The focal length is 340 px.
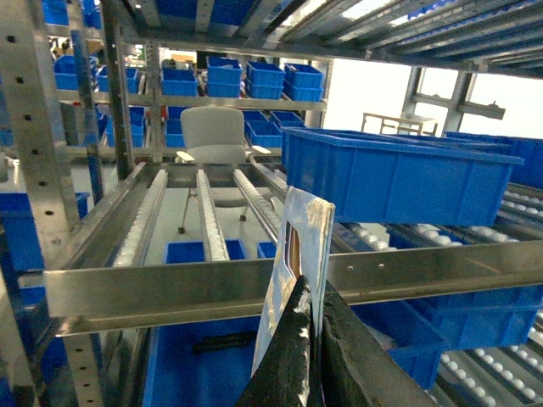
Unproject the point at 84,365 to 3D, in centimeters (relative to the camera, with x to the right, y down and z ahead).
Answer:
(-41.5, 32.7, 72.1)

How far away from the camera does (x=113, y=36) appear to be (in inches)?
39.48

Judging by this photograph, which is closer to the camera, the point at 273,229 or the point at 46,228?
the point at 46,228

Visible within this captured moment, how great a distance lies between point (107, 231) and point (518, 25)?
3.723 ft

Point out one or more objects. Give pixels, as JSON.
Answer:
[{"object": "flower gift bag", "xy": [299, 253]}]

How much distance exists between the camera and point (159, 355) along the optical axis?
3.146 ft

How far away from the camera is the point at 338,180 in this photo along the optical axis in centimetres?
71.8

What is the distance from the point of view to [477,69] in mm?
1438

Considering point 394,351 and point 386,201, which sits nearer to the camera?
point 386,201

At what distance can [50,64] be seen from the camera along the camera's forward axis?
509mm

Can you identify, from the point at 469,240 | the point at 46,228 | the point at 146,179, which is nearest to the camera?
the point at 46,228

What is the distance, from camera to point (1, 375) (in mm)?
636

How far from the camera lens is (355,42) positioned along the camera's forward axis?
125.0cm

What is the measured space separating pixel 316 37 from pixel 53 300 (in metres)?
1.141

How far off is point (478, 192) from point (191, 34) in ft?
3.307

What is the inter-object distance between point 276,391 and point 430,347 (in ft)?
3.464

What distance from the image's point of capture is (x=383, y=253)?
1.982 ft

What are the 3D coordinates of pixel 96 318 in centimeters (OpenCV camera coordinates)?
(-27.8, 16.1, 51.4)
